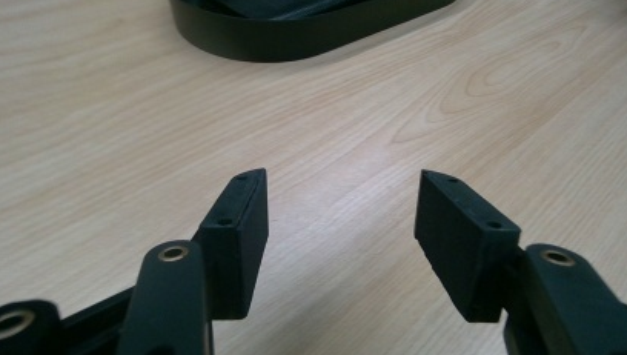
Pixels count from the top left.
<question>distance from camera to the spot at pixel 53,71? In cm, please.</question>
<answer>Approx. 21.1 cm</answer>
<question>Which one is more distant from the lens: the spot at pixel 142,243 or the spot at pixel 99,85?</question>
<answer>The spot at pixel 99,85</answer>
<question>how far the spot at pixel 331,195 from the spot at pixel 572,225
In cm, please.</question>
<answer>Approx. 11.8 cm</answer>
<question>Give me the depth of the spot at pixel 572,225. In cm, please.</question>
<answer>Approx. 16.2 cm</answer>
<question>Please determine how far apart the spot at pixel 377,325 and the spot at pixel 142,243 are. In cm, please.</question>
<answer>Approx. 10.3 cm</answer>
<question>how far away is the spot at pixel 331,195 from the camera in this shot
In cm, please.</question>
<answer>Approx. 16.4 cm</answer>
<question>Which is nearer in depth, the spot at pixel 377,325 or the spot at pixel 401,217?</question>
<answer>The spot at pixel 377,325</answer>
